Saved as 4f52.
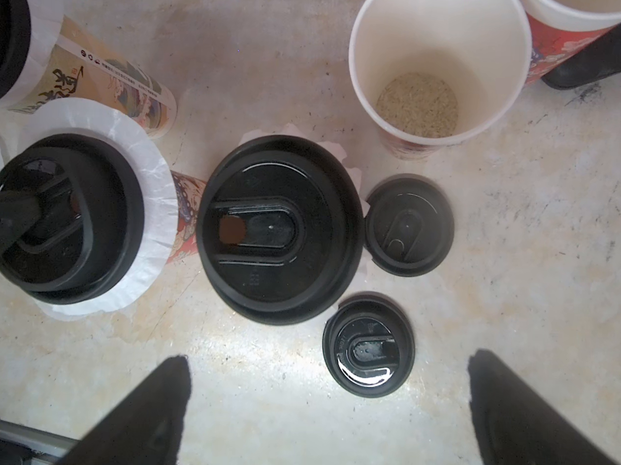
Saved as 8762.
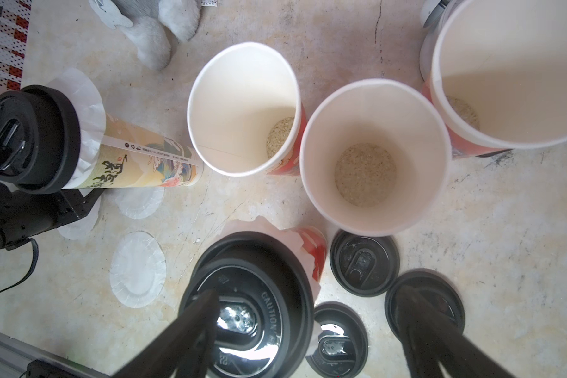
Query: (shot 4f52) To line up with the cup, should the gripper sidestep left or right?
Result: right
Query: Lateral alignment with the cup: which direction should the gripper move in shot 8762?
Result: right
